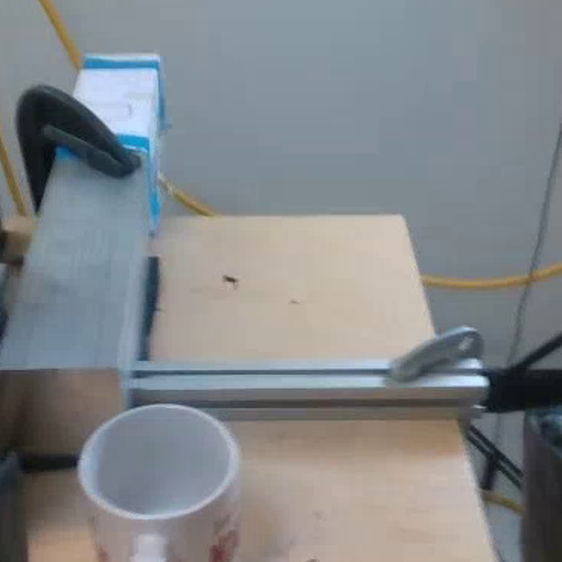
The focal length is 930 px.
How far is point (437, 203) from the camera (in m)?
1.440
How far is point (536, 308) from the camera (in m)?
1.550
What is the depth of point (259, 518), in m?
0.552
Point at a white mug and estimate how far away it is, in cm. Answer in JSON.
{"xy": [160, 466], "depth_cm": 51.2}
